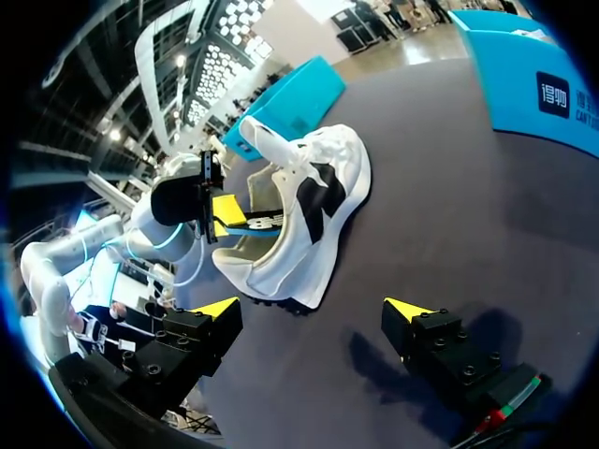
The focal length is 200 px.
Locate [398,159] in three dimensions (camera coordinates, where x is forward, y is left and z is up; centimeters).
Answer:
(24.6, -12.0, 9.9)

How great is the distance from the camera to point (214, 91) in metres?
4.96

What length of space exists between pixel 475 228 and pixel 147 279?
414.9cm

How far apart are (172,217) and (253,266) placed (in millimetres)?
155

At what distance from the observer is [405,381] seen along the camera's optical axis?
0.12 meters

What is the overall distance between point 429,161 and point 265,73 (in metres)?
7.10

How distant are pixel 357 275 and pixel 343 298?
1.20 inches

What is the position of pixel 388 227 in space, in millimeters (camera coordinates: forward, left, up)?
(212, -86, 3)

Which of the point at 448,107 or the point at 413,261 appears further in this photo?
the point at 448,107

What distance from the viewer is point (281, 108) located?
1.280 ft

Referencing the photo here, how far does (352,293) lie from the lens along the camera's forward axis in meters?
0.20

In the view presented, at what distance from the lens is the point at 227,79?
4.72 meters

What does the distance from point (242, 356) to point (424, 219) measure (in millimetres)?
328

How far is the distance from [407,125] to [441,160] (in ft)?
0.34

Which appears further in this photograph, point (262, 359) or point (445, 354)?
point (262, 359)

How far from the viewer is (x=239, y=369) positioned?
0.25 meters

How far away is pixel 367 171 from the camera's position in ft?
0.83

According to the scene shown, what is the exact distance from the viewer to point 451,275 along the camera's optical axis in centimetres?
14.4

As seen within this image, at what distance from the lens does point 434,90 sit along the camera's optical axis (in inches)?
9.97

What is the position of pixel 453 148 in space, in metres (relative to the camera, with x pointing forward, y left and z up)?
(0.191, -0.183, 0.106)

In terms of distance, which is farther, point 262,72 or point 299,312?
point 262,72

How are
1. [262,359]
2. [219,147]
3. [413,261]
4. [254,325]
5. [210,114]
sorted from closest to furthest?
[413,261], [262,359], [254,325], [219,147], [210,114]

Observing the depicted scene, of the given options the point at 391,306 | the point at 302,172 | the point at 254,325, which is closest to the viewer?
the point at 391,306
